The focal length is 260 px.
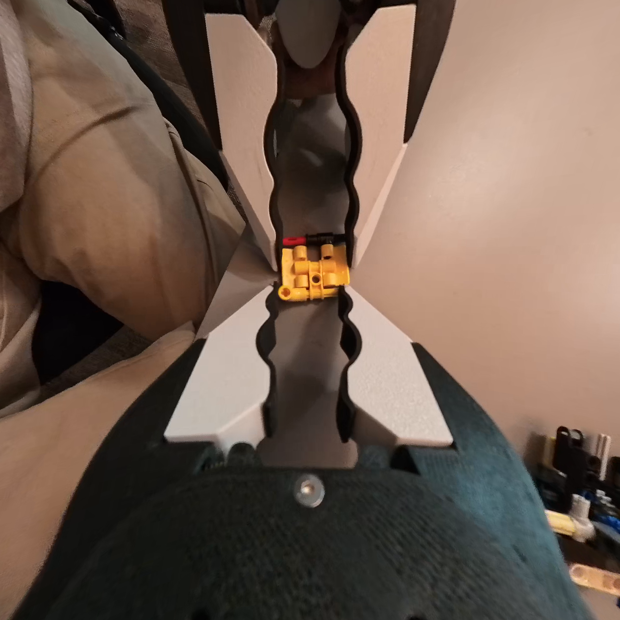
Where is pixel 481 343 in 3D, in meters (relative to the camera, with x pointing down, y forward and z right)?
(0.020, 0.154, 0.101)

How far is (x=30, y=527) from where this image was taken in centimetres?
14.9

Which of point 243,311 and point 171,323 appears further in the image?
point 171,323

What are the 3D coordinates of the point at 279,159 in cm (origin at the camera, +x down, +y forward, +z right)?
(-9.6, 16.5, -1.9)

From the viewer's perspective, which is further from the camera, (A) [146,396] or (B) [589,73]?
(B) [589,73]

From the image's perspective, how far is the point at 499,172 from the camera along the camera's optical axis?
16.2 centimetres

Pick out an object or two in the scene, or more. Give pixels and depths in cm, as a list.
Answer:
- clothing (84, 201): 22.9 cm
- model (587, 486): 12.3 cm
- assembly (313, 272): 15.2 cm

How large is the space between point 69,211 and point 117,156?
0.213 ft

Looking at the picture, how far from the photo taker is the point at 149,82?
1.072 feet

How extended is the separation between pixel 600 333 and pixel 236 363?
20.6 centimetres

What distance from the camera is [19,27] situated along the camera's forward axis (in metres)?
0.202

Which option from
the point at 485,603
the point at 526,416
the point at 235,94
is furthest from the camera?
the point at 526,416

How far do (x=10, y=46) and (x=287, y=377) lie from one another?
1.043 feet

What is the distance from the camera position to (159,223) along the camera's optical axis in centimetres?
24.8

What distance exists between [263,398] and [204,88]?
117 mm

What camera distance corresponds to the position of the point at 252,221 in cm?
13.3

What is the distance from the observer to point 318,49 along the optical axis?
118mm

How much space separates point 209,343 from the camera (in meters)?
0.092
